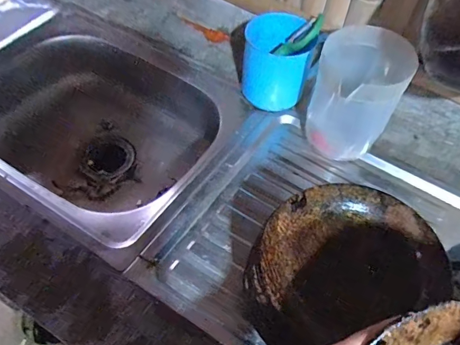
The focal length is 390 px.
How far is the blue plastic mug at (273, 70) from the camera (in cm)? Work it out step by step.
Endpoints: (279, 12), (279, 112)
Actual span ≈ 16.6 cm
Span in the image = 112 − 12 = 100 px
Depth = focal length × actual span ÷ span in the image = 390 × 16.6 ÷ 100 = 64.7 cm
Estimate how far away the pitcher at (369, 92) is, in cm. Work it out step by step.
Endpoints: (387, 29), (318, 152)
Actual span ≈ 20.9 cm
Span in the image = √((387 − 318)² + (152 − 29)²) = 141 px
Depth = focal length × actual span ÷ span in the image = 390 × 20.9 ÷ 141 = 57.8 cm
